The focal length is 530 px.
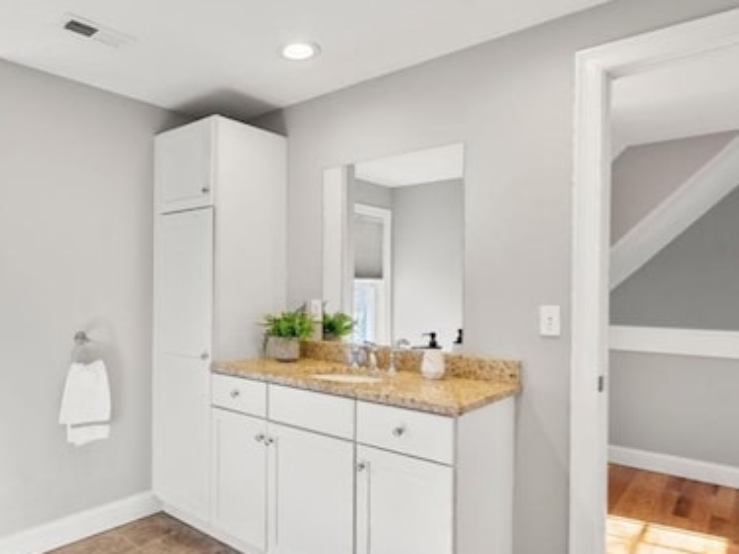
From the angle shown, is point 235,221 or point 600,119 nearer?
point 600,119

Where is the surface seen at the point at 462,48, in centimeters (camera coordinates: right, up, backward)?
(37, 98, -240)

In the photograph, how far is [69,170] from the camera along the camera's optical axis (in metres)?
2.46

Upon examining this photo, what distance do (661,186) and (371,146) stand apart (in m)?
2.04

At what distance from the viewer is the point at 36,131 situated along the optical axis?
2.32m

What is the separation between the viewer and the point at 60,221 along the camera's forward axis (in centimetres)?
242

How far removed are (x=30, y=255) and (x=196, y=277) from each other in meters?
0.80

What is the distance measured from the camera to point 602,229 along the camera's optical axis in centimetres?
213

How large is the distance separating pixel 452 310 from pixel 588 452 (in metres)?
0.74

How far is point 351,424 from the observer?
2030 mm

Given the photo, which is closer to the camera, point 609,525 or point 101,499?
point 101,499

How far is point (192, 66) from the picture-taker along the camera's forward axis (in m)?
2.41

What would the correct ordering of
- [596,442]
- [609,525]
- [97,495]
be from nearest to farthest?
1. [596,442]
2. [97,495]
3. [609,525]

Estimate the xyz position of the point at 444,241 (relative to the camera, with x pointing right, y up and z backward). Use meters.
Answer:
(0.31, 0.16, -2.52)

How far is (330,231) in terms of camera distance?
2.83 metres

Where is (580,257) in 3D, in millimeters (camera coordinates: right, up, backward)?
(745, 73, -2134)

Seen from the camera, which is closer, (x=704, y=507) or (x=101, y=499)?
(x=101, y=499)

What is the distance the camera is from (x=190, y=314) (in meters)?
2.68

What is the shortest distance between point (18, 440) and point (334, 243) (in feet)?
5.98

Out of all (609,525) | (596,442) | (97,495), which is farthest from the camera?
(609,525)

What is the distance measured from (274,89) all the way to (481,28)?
3.50ft

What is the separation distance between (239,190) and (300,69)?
0.66 metres

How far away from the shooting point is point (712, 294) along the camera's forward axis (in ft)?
13.5
